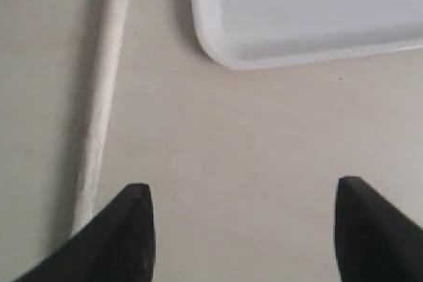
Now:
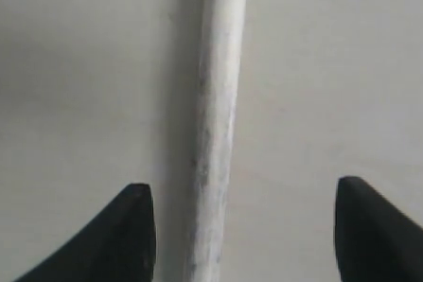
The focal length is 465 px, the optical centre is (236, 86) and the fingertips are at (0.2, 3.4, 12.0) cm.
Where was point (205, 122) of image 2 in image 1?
[85, 153]
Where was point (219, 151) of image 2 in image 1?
[92, 170]
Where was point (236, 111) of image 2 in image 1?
[103, 148]
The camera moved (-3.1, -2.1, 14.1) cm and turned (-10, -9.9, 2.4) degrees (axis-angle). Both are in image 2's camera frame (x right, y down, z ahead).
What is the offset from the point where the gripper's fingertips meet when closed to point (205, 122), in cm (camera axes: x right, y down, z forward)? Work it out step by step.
Same point in image 1: (85, 153)
Lens distortion: small
With the camera's turn undone = (85, 153) rotated by (10, 9.9, -2.4) degrees = (172, 75)
Parallax in y = 75 - 122 = -47 px
Pixels from centre = 75 - 86 = -11 px
Depth = (focal length * move down - pixels from centre * move ahead) / parallax = (465 * (-2.1) - (-11) * 14.1) / (-47) = (-976.5 - (-155.1)) / (-47) = -821.4 / (-47) = 17.5 cm
Right of the camera = (x - centre x) * depth / focal length = (205 - 236) * 17.5 / 465 = -1.2 cm
Down from the camera = (y - centre y) * depth / focal length = (122 - 86) * 17.5 / 465 = 1.4 cm
From the fingertips = (right, down, depth) - fingertips = (-1.2, 1.4, 17.5) - (0.2, 3.4, 12.0) = (-1.4, -2.0, 5.5) cm
Between the fingers? no
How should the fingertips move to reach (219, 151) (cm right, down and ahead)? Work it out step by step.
Same point in image 1: (92, 170)
Lens distortion: small
With the camera's turn undone = (92, 170) rotated by (10, 9.9, -2.4) degrees = (180, 90)
Parallax in y = 90 - 151 = -61 px
Pixels from centre = 90 - 86 = 4 px
Depth = (focal length * move down - pixels from centre * move ahead) / parallax = (465 * (-2.1) - 4 * 14.1) / (-61) = (-976.5 - 56.4) / (-61) = -1032.9 / (-61) = 16.9 cm
Right of the camera = (x - centre x) * depth / focal length = (219 - 236) * 16.9 / 465 = -0.6 cm
Down from the camera = (y - centre y) * depth / focal length = (151 - 86) * 16.9 / 465 = 2.4 cm
From the fingertips = (right, down, depth) - fingertips = (-0.6, 2.4, 16.9) - (0.2, 3.4, 12.0) = (-0.8, -1.0, 4.9) cm
Between the fingers? no
